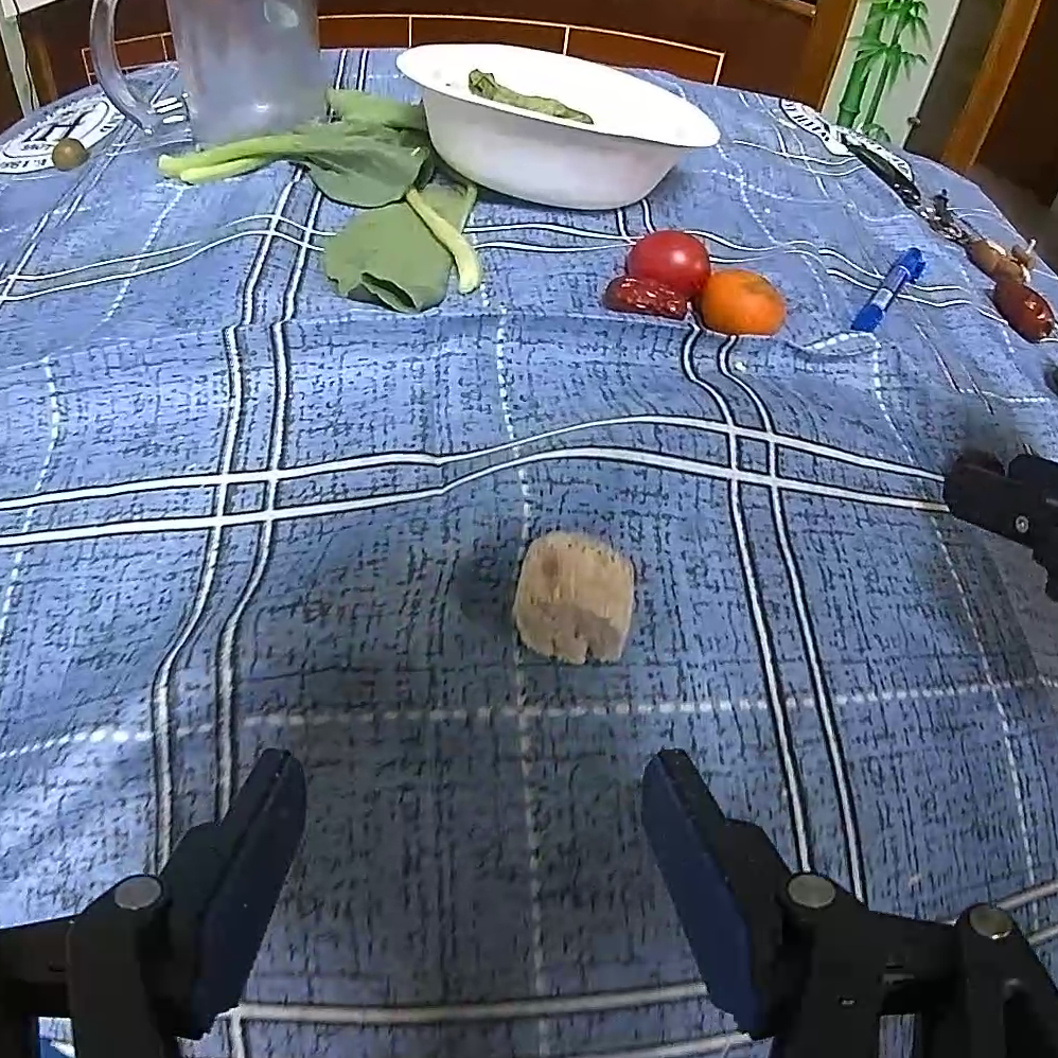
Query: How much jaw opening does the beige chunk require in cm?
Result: About 2.7 cm, judging by the image.
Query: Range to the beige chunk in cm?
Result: Looks like 14.2 cm.
